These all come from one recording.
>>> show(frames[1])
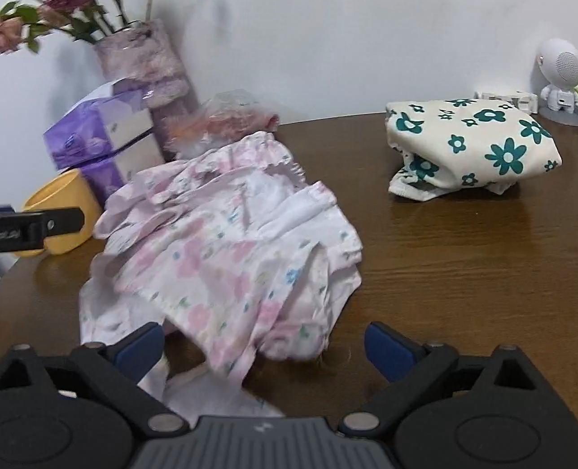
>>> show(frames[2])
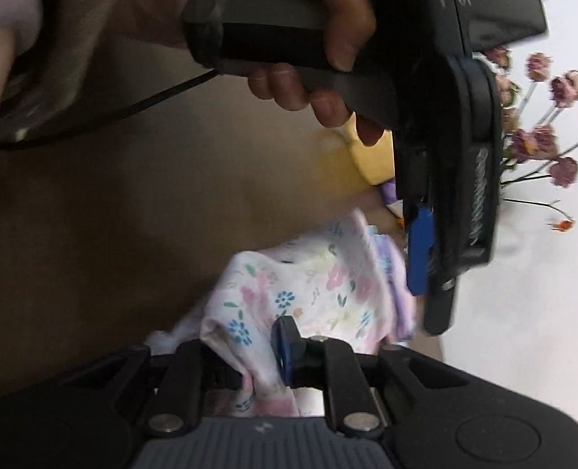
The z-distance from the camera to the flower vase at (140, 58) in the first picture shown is seventeen inches.
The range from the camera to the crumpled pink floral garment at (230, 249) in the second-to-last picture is seven inches.
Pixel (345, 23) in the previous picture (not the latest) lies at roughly seventeen inches from the camera.
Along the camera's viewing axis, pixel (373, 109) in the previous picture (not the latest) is twenty inches out.
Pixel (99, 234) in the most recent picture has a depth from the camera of six inches.
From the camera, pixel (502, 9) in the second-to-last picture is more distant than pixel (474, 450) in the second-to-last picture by twelve inches.
